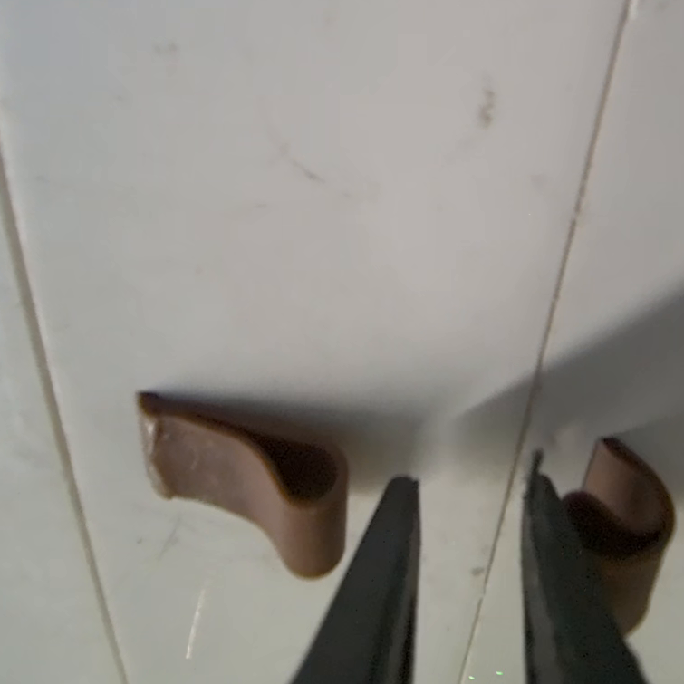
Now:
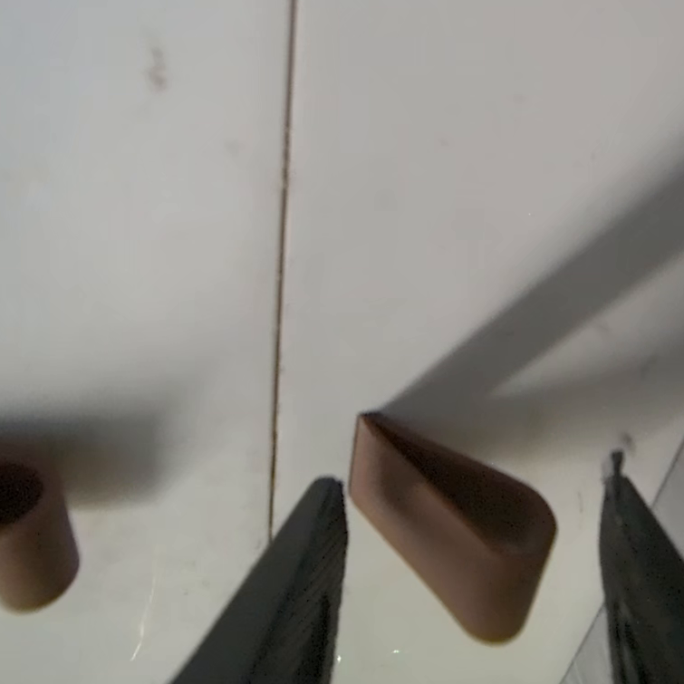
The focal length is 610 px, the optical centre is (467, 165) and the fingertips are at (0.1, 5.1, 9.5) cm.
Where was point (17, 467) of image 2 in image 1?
[313, 448]
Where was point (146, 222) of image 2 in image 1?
[448, 242]
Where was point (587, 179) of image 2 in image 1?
out of view
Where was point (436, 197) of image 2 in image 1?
out of view
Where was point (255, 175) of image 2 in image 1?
[552, 206]
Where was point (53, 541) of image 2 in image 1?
[337, 518]
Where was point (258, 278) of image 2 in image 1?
[536, 300]
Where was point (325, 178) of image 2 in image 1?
[610, 213]
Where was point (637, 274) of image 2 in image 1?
out of view
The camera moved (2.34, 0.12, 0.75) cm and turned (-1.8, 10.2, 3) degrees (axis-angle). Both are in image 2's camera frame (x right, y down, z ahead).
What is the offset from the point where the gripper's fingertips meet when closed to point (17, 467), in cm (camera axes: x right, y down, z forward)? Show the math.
In image 1: (313, 448)
Lens distortion: small
With the camera's turn undone = (313, 448) rotated by (1.8, -10.2, -3) degrees = (210, 452)
Parallax in x = 210 - 17 = 193 px
Pixels from centre = 210 - 467 = -257 px
Depth = (focal length × move right - pixels from centre × move ahead) / parallax = (610 × 2.34 - (-257) × 0.75) / 193 = (1427.4 - (-192.75)) / 193 = 1620.15 / 193 = 8.4 cm
Right of the camera ≈ -6.2 cm
Down from the camera ≈ 3.9 cm
Offset = (right, down, depth) - fingertips = (-6.2, 3.9, 8.4) - (0.1, 5.1, 9.5) = (-6.3, -1.2, -1.1) cm
Between the fingers? no
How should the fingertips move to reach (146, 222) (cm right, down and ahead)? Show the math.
In image 1: (448, 242)
Lens distortion: small
With the camera's turn undone = (448, 242) rotated by (1.8, -10.2, -3) degrees = (341, 228)
Parallax in x = 341 - 146 = 195 px
Pixels from centre = 341 - 467 = -126 px
Depth = (focal length × move right - pixels from centre × move ahead) / parallax = (610 × 2.34 - (-126) × 0.75) / 195 = (1427.4 - (-94.5)) / 195 = 1521.9 / 195 = 7.8 cm
Right of the camera = (x - centre x) × depth / focal length = (146 - 467) × 7.8 / 610 = -4.1 cm
Down from the camera = (y - centre y) × depth / focal length = (222 - 165) × 7.8 / 610 = 0.7 cm
Offset = (right, down, depth) - fingertips = (-4.1, 0.7, 7.8) - (0.1, 5.1, 9.5) = (-4.2, -4.4, -1.7) cm
Between the fingers? no
